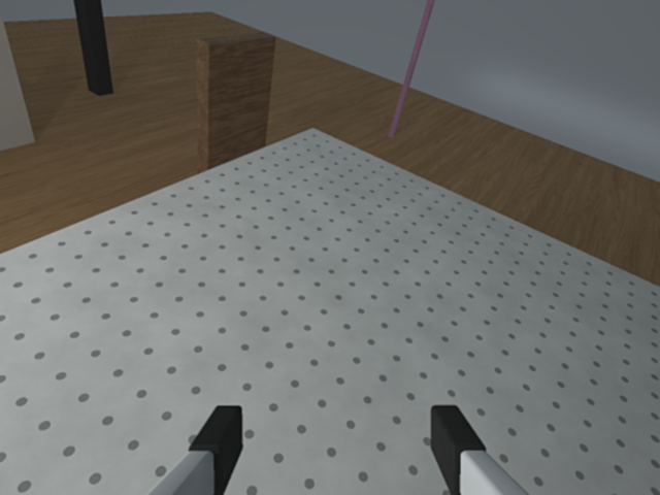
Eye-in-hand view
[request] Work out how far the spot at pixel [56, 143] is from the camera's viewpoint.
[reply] Approx. 2349 mm.
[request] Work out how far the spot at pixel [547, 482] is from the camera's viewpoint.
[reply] Approx. 375 mm.
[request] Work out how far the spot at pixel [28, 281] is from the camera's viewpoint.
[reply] Approx. 442 mm.
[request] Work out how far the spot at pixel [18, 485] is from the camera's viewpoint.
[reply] Approx. 300 mm.
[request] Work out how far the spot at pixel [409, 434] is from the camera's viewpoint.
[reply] Approx. 387 mm.
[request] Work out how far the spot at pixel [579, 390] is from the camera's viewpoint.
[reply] Approx. 465 mm.
